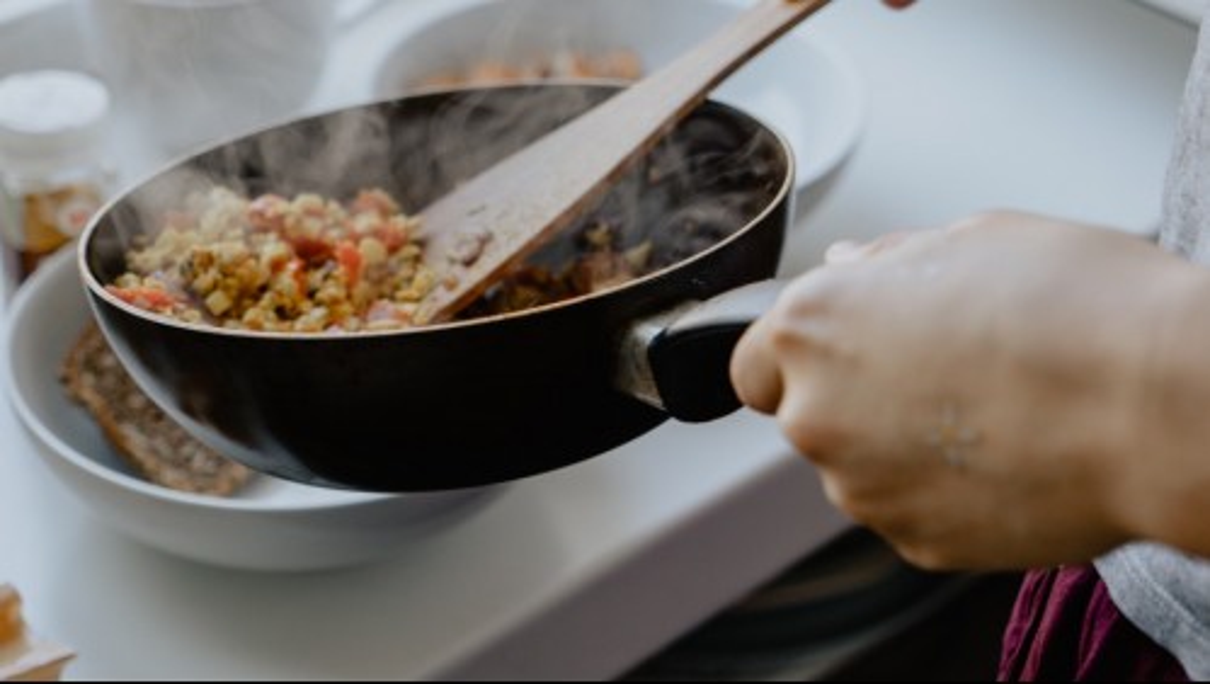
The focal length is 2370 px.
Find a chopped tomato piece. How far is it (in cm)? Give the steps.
Position in the image: (144, 297)
Edge pixels: (107, 289), (178, 301)
Span in pixels = sqrt((178 - 107)**2 + (301 - 289)**2) = 72 px
True span ~ 2.4 cm
Distance = focal length * true span / span in pixels = 2370 * 2.4 / 72 = 79.0 cm
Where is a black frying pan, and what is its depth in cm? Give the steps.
Position in the image: (469, 362)
Edge pixels: (124, 357), (779, 251)
Span in pixels = sqrt((779 - 124)**2 + (357 - 251)**2) = 664 px
True span ~ 20.7 cm
Distance = focal length * true span / span in pixels = 2370 * 20.7 / 664 = 73.9 cm
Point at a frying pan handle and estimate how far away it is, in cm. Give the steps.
Position in the image: (697, 352)
Edge pixels: (648, 401), (767, 282)
Span in pixels = sqrt((767 - 648)**2 + (401 - 282)**2) = 168 px
True span ~ 4.8 cm
Distance = focal length * true span / span in pixels = 2370 * 4.8 / 168 = 67.7 cm
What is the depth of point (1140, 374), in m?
0.592
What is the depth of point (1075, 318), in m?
0.593
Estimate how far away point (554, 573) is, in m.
1.039
